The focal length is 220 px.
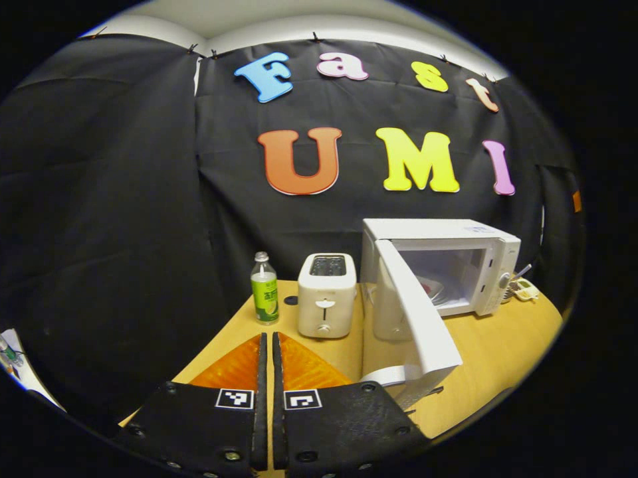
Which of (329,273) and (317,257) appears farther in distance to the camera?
(317,257)

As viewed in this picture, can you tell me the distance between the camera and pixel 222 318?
737mm

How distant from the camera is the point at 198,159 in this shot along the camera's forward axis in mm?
639

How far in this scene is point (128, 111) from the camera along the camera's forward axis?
13.19 inches

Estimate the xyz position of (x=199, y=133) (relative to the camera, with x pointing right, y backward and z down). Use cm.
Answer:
(-43.0, -61.7, -46.9)

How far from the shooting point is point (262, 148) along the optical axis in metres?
0.672

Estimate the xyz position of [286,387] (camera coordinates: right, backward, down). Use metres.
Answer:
(-0.011, -0.073, 0.076)

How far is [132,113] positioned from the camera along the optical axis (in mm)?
351

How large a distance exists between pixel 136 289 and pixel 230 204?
1.496ft

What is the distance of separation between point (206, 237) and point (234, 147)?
1.273 ft

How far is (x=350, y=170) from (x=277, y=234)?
0.361 metres

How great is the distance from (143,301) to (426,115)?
1.270 meters

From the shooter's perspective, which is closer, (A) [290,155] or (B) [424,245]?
(B) [424,245]

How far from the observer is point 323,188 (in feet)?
2.301

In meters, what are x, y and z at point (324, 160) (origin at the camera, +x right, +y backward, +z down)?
(0.029, -0.685, -0.302)

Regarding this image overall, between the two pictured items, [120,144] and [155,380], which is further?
[155,380]

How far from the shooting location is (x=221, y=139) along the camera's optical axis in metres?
0.646

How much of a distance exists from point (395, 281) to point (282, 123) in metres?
0.721

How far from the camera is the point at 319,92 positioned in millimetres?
637

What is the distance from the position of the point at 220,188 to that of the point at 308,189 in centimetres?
30.7

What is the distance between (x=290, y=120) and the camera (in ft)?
2.165
